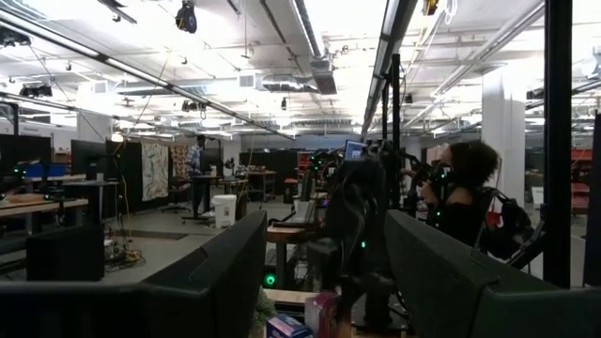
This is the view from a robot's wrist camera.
For pointing at the box seen at [280, 324], the required shift in the wrist image is down.
As far as I can tell, the box seen at [280, 324] is 48 cm from the camera.
Relative to my fingers, the box seen at [280, 324] is on my left.
